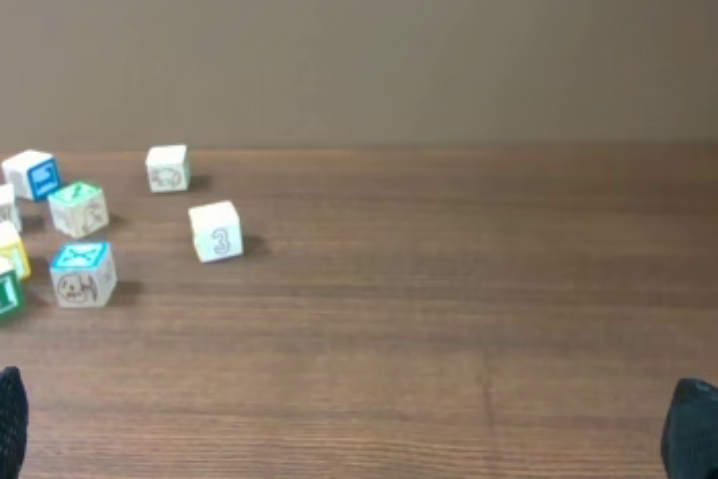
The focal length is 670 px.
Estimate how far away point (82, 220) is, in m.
0.498
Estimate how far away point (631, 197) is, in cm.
53.2
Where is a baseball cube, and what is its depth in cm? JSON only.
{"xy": [80, 263], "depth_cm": 41.1}
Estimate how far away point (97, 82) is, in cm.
62.1
